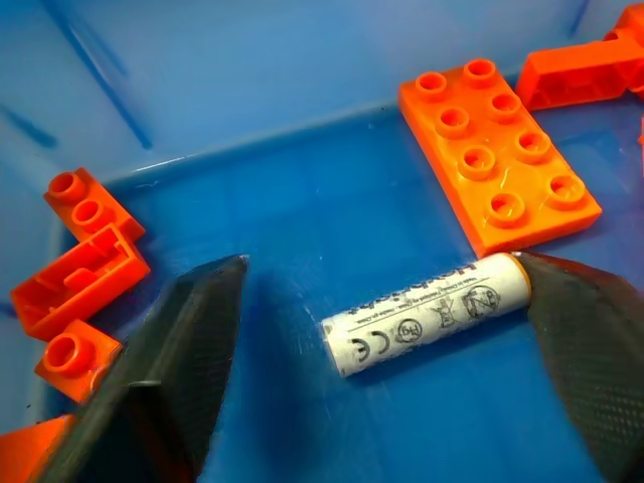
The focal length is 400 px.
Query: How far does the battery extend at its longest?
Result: 48 millimetres.
